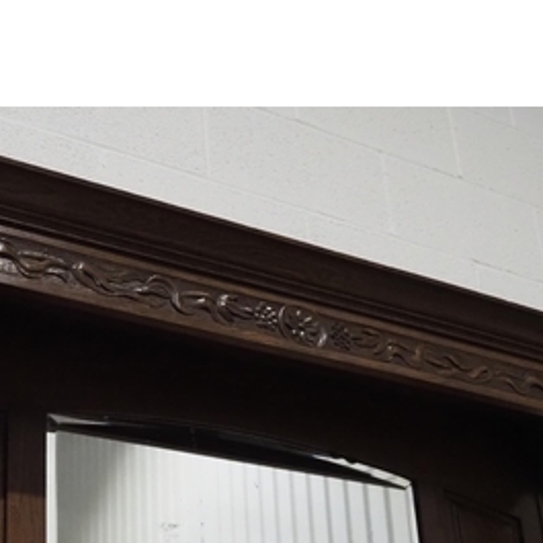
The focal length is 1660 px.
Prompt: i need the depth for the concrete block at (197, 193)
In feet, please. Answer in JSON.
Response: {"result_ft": 9.1}

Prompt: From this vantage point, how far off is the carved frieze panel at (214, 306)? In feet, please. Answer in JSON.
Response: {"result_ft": 7.8}

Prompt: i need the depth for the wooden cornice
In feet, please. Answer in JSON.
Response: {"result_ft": 7.6}

